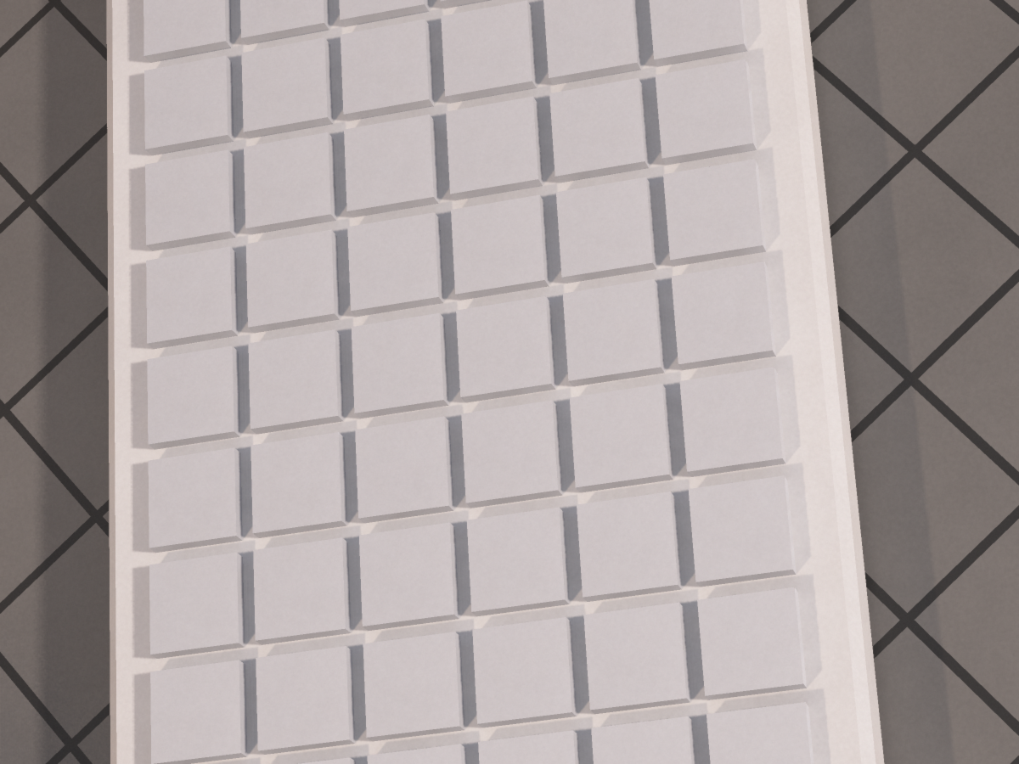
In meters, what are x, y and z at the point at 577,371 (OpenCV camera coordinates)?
(0.012, -0.002, 0.491)

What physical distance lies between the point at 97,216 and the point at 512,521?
0.113m

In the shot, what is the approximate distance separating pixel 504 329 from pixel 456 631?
2.07 inches

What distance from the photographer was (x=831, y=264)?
49.9 centimetres

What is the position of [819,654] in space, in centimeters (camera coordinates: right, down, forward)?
(5.0, 4.4, 46.6)

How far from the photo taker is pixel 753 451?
478mm

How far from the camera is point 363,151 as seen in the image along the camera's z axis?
20.34 inches

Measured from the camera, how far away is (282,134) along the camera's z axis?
1.726 feet

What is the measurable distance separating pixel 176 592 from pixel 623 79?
11.8 cm

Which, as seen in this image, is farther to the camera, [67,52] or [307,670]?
[67,52]

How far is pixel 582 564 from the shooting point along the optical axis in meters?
0.479

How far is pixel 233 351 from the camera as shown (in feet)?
1.676

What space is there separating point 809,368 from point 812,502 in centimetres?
2.3

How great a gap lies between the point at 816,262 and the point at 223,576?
0.373ft

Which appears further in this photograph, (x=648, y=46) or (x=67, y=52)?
(x=67, y=52)

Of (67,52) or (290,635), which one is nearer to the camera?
(290,635)

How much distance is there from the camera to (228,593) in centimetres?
49.5

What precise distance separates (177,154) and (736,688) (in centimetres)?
14.8

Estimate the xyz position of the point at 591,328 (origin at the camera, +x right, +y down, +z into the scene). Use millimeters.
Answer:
(14, -9, 493)

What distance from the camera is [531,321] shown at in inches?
19.55

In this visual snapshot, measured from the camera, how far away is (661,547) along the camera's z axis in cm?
47.7
